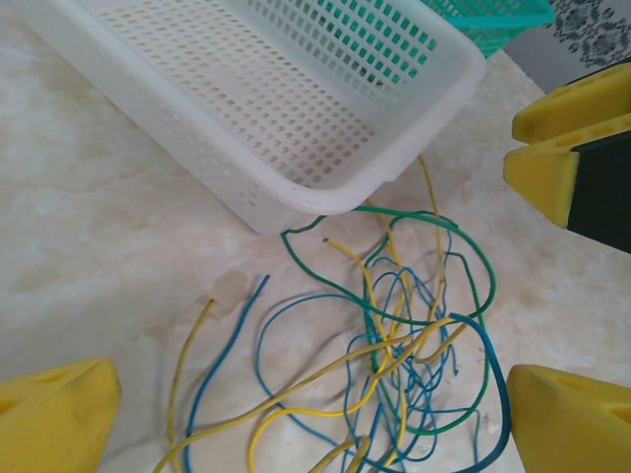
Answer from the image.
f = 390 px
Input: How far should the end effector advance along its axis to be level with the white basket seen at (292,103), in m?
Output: around 0.321 m
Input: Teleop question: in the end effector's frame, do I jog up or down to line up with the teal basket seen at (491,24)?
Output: up
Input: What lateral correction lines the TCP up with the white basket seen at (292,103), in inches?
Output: left 0.8 in
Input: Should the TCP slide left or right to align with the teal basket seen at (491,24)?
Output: right
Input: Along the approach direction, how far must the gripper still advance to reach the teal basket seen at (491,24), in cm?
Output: around 36.8 cm
